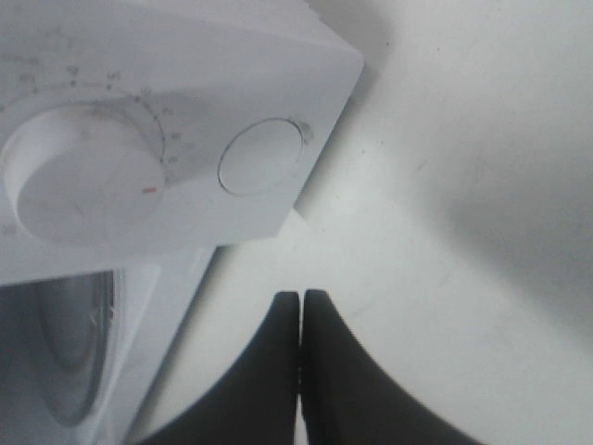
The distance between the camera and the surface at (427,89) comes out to 16.8 centimetres.
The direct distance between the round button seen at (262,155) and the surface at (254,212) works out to 3.0 centimetres.
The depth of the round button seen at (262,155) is 16.7 centimetres.
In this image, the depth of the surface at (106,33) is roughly 11.0 centimetres.
